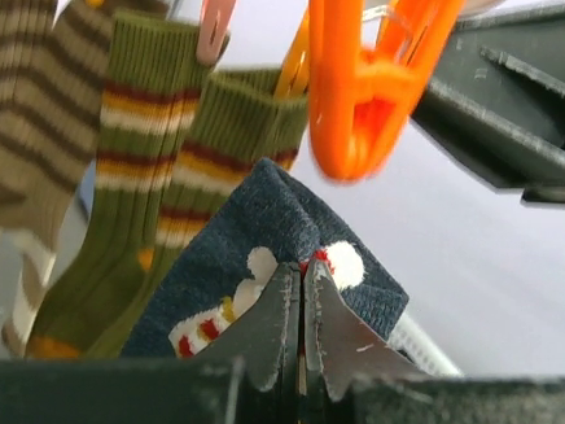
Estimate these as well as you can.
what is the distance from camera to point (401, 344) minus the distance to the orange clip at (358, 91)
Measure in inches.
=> 21.3
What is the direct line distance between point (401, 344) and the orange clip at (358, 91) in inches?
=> 23.3
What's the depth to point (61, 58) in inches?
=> 9.3
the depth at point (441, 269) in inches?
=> 25.6
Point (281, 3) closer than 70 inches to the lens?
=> yes
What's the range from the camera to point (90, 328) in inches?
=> 12.4
